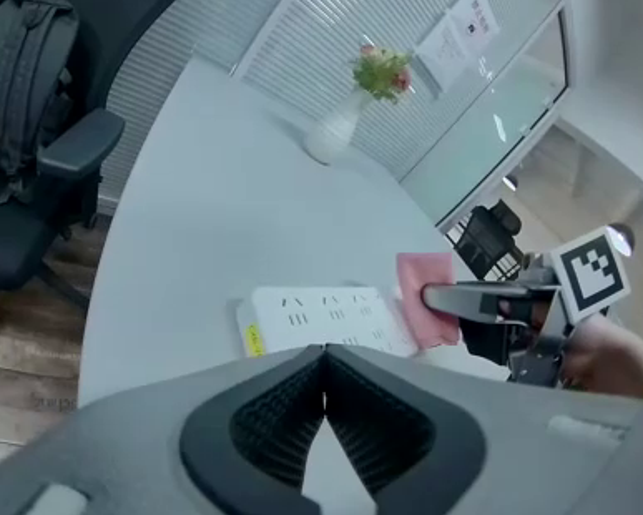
Straight-line distance, pixel <137, 117> to pixel <507, 55>? [cm] Roughly is fine. Say it as you would aloud.
Answer:
One hundred ninety-one centimetres.
If you stretched a string from pixel <469, 103> straight to pixel <509, 210>, how long would it be? [cm] Roughly is fine. Say it as you would aloud.
Answer:
One hundred ten centimetres.
Compute the depth of pixel <441, 216> in camera coordinates. [cm] Roughly is fine. Say it as you would aloud.
Answer:
Two hundred nine centimetres.
Calculate the distance from pixel <441, 216> to pixel <341, 426>. [cm] Roughly is fine. Say it as you would aloud.
Answer:
Two hundred thirty centimetres.
Which one's nearer, pixel <283, 117> or pixel <341, 426>?
Answer:
Pixel <341, 426>.
